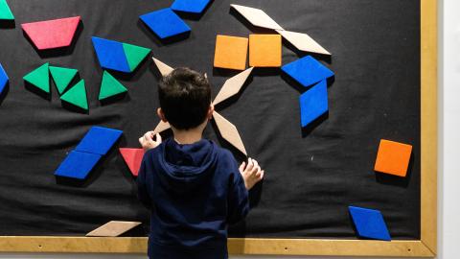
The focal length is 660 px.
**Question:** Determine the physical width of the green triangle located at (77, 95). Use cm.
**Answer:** roughly 8.4 cm

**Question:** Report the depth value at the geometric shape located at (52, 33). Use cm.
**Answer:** roughly 216.3 cm

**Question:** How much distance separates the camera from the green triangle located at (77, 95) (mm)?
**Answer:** roughly 2156 mm

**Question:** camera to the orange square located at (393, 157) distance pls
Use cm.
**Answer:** roughly 211.6 cm

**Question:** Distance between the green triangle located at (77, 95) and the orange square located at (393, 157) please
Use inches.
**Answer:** roughly 41.2 in

